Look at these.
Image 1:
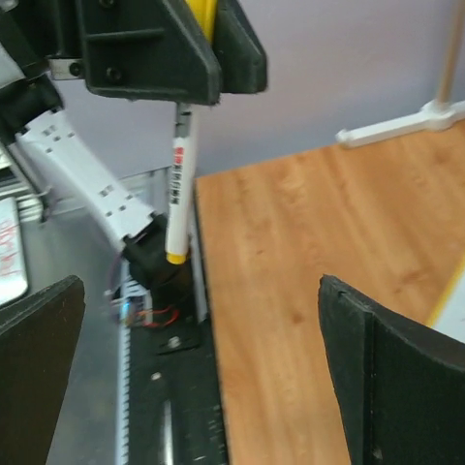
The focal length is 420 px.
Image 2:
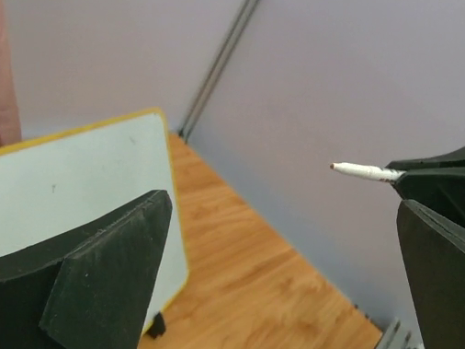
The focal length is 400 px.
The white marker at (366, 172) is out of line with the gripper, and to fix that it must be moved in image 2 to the left.
